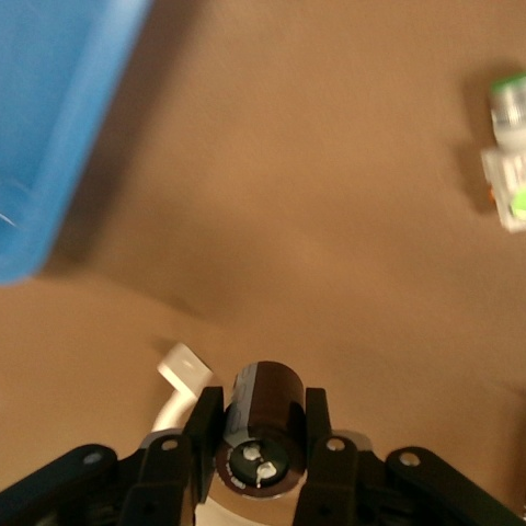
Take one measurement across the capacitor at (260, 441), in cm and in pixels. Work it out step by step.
True size ≈ 4.8 cm
Opposite edges: (260, 362), (260, 498)
Size in the image = 498 - 362 = 136 px
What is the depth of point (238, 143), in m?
0.207
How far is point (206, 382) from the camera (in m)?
0.254
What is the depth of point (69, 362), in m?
0.265
